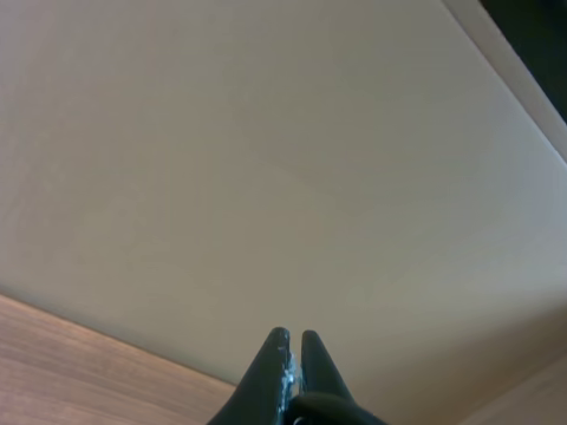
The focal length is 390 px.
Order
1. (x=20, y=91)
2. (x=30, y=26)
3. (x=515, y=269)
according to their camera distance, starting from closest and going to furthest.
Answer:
(x=30, y=26) → (x=20, y=91) → (x=515, y=269)

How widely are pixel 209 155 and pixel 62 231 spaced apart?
262 mm

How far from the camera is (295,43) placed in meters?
0.49

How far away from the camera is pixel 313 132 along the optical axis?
1.815 ft

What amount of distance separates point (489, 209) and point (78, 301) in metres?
0.73

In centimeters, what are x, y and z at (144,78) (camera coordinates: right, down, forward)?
(-17.7, -17.1, 49.5)

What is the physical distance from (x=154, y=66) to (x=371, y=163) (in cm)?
33.2

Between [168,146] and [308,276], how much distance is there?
32.8 cm

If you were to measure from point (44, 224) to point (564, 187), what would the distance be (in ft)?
2.79

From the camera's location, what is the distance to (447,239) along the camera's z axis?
2.213 feet

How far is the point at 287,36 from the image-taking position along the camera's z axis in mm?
485

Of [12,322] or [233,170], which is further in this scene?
[12,322]

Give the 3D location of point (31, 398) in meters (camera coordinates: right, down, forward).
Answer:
(-0.359, 0.265, 0.553)

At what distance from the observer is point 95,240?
2.002ft

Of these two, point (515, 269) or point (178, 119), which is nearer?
point (178, 119)

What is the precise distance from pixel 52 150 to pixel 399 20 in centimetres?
49.5

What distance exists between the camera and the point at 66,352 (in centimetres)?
63.4

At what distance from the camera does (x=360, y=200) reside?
2.025 feet

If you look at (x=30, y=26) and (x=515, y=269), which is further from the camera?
(x=515, y=269)

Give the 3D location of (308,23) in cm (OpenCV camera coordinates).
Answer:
(3.2, -23.9, 48.0)

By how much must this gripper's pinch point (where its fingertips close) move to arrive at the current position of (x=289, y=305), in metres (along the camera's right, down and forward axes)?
(0.010, 0.141, 0.628)

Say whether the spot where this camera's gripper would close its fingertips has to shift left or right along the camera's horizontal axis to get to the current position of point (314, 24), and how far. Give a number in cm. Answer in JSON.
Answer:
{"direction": "right", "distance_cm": 3.7}

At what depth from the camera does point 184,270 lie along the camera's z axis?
2.160 ft

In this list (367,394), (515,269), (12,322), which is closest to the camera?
(12,322)

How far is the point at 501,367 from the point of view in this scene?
894 millimetres

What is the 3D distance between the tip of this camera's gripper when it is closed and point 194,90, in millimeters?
472

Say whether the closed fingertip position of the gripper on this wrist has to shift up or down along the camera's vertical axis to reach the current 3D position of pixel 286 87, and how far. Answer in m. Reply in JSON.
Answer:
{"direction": "up", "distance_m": 0.202}
